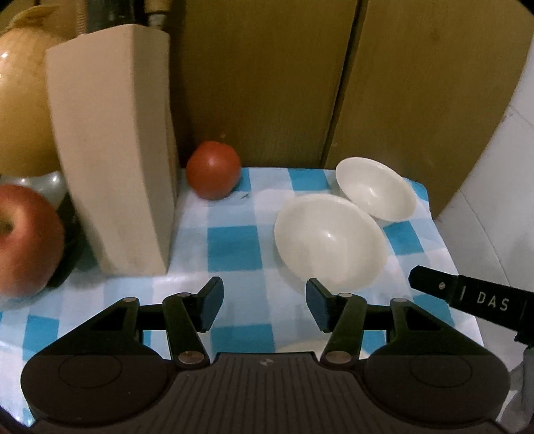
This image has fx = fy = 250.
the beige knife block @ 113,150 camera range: 14.4 centimetres.
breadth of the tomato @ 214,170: 6.3 centimetres.
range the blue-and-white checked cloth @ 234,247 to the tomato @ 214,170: 8.7 centimetres.
